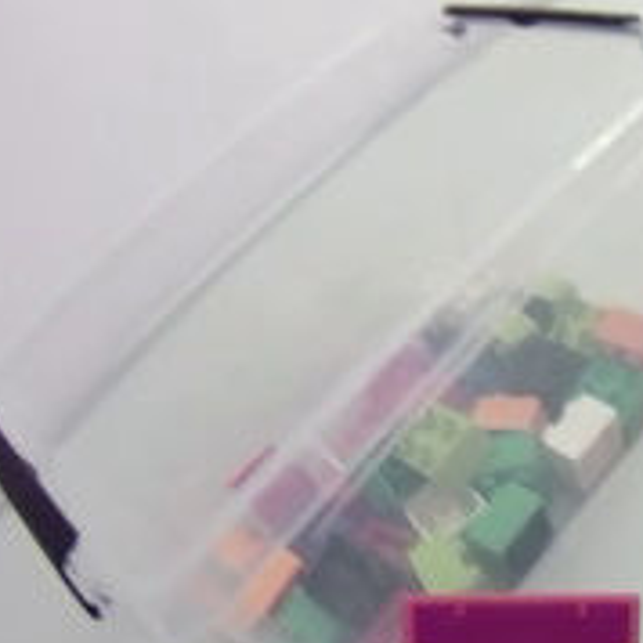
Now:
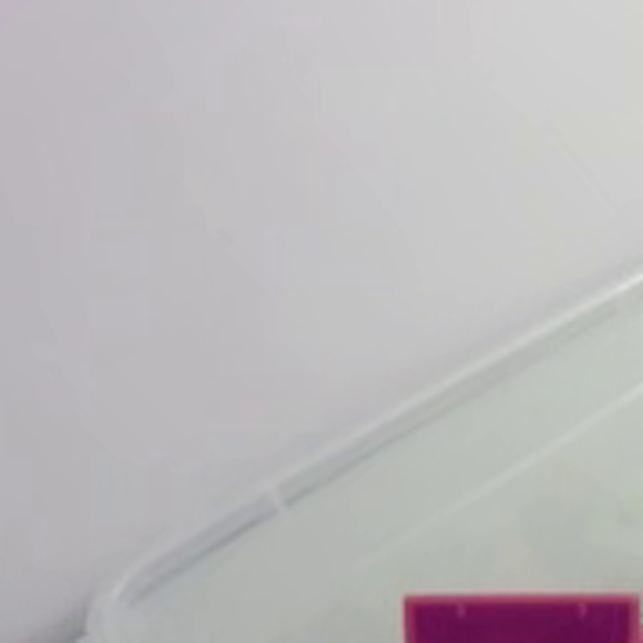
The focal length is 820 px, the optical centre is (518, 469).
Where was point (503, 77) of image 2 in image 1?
out of view
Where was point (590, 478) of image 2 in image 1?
[324, 227]
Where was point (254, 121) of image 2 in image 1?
[49, 50]
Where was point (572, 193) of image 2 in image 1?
[334, 35]
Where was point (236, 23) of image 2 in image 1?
out of view
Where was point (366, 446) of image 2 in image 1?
[138, 235]
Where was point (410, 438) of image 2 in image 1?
[168, 223]
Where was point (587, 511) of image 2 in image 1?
[329, 253]
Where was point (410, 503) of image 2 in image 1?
[181, 269]
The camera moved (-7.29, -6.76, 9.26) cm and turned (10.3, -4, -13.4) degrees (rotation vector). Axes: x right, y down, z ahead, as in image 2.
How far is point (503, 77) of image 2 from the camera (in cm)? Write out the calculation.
In image 1: out of view, so can't triangulate
Estimated depth ≈ 48.8 cm
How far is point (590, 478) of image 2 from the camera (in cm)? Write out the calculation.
In image 1: (324, 227)
Lens distortion: too large to triangulate
Estimated depth ≈ 30.8 cm
